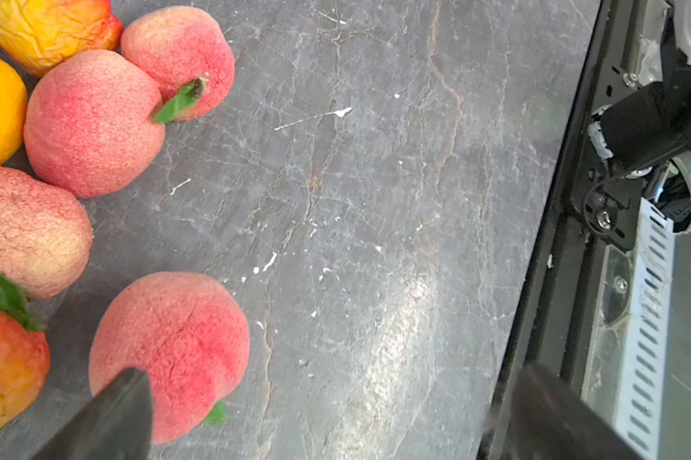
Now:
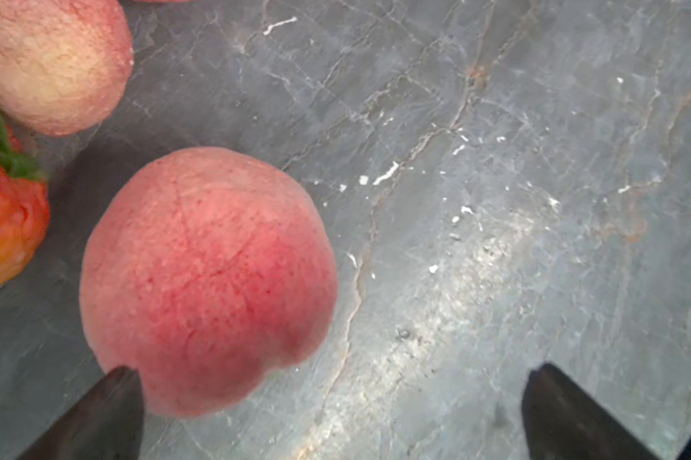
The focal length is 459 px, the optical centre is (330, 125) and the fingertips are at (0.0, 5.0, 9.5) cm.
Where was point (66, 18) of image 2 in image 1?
[58, 220]
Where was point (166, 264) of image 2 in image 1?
[149, 336]
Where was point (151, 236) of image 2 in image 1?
[138, 324]
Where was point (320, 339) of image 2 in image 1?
[249, 382]
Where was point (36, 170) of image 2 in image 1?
[39, 323]
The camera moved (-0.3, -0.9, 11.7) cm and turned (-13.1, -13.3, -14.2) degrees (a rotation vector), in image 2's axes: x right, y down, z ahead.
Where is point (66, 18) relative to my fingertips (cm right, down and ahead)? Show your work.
In image 1: (58, 220)
Lens distortion: small
Without the rotation = (58, 220) rotated by (13.1, 13.3, 14.2) degrees = (186, 61)
Disparity in x = 186 - 66 = 120 px
Pixels from centre = 186 - 330 = -144 px
Depth = (focal length * move right - pixels from centre * move ahead) / disparity = (459 * (-0.3) - (-144) * 11.7) / 120 = (-137.7 - (-1684.8)) / 120 = 1547.1 / 120 = 12.9 cm
Right of the camera: about -7.5 cm
Down from the camera: about -2.8 cm
From the fingertips = (right, down, depth) - fingertips = (-7.5, -2.8, 12.9) - (0.0, 5.0, 9.5) = (-7.5, -7.8, 3.4) cm
Is that point where the fingertips would close? no
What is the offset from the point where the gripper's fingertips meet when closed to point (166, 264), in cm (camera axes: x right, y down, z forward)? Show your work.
In image 1: (149, 336)
Lens distortion: small, but non-square pixels can throw off triangulation
Depth: about 10.7 cm
Right of the camera: about -3.8 cm
Down from the camera: about 3.0 cm
From the fingertips = (right, down, depth) - fingertips = (-3.8, 3.0, 10.7) - (0.0, 5.0, 9.5) = (-3.8, -2.0, 1.2) cm
Is that point where the fingertips would close? no
